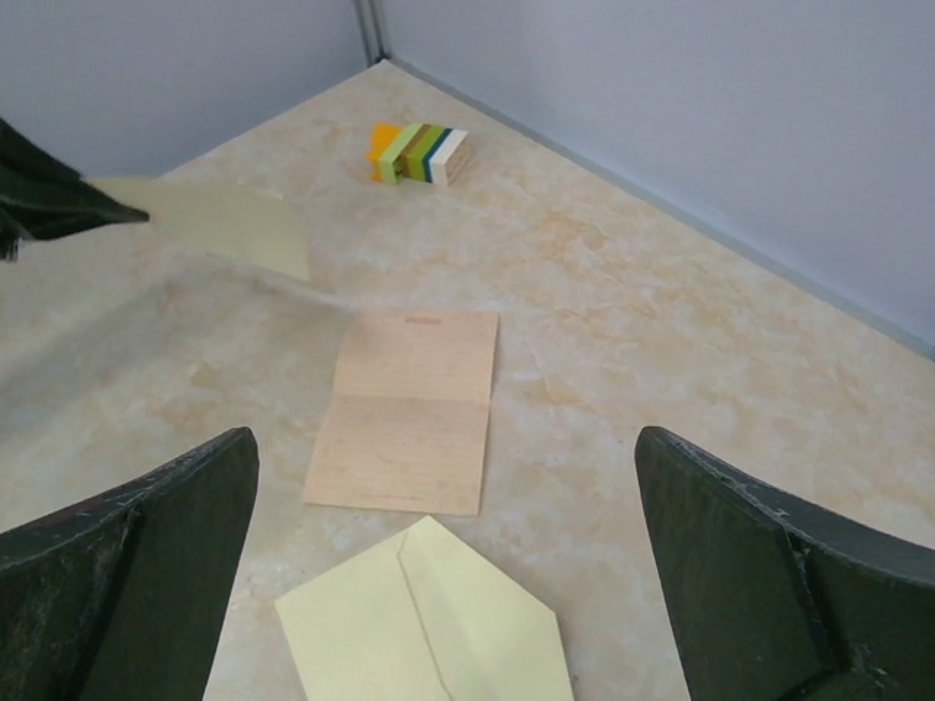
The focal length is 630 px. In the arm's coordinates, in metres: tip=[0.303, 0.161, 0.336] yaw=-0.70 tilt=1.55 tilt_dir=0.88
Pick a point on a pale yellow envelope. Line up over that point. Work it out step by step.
Pale yellow envelope: pixel (428, 625)
Spot straight below the gripper: below the image
Gap right in the image ≈ -0.038 m
Gap up in the image ≈ 0.051 m
Image right, in the arm's axes = (cos(yaw), sin(yaw)) = (cos(-0.70), sin(-0.70)) = (0.765, -0.644)
Image up, in the arm's axes = (-sin(yaw), cos(yaw)) = (0.644, 0.765)
Move = gap right × image right + gap up × image up = -0.038 × (0.765, -0.644) + 0.051 × (0.644, 0.765) = (0.004, 0.063) m
Goal = tip + move = (0.303, 0.161) + (0.004, 0.063) = (0.307, 0.224) m
Length of the move = √(0.004² + 0.063²) = 0.063 m
Lined up before moving (within 0.02 m)? 0.063 ≥ 0.02, so no
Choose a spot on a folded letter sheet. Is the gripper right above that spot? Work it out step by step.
Folded letter sheet: pixel (221, 222)
Spot straight below the gripper: below the image
Gap right in the image ≈ -0.203 m
Gap up in the image ≈ 0.326 m
Image right, in the arm's axes = (cos(yaw), sin(yaw)) = (cos(-0.70), sin(-0.70)) = (0.765, -0.644)
Image up, in the arm's axes = (-sin(yaw), cos(yaw)) = (0.644, 0.765)
Move = gap right × image right + gap up × image up = -0.203 × (0.765, -0.644) + 0.326 × (0.644, 0.765) = (0.055, 0.380) m
Goal = tip + move = (0.303, 0.161) + (0.055, 0.380) = (0.358, 0.541) m
Length of the move = √(0.055² + 0.380²) = 0.384 m
Lined up (within 0.02 m)? 0.384 ≥ 0.02, so no
